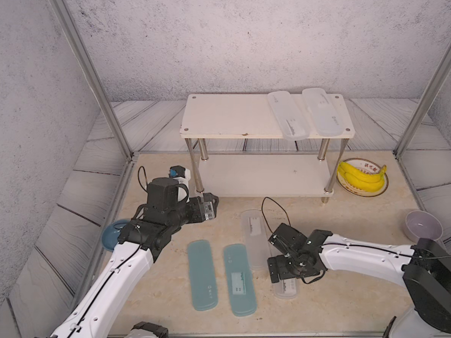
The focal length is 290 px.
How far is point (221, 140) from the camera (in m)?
1.231
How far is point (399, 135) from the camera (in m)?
1.214
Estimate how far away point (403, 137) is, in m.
1.203
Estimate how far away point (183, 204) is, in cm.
69.5
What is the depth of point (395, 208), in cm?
105.8
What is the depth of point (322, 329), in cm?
79.6
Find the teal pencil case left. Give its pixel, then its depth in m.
(205, 291), 0.846 m
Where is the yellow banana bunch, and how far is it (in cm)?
(362, 180), 106.2 cm
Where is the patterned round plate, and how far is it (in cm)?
(365, 166), 117.6 cm
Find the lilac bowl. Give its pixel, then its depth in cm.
(419, 218), 94.9 cm
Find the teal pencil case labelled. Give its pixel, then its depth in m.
(239, 275), 0.876 m
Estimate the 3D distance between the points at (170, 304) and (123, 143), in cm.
69.5
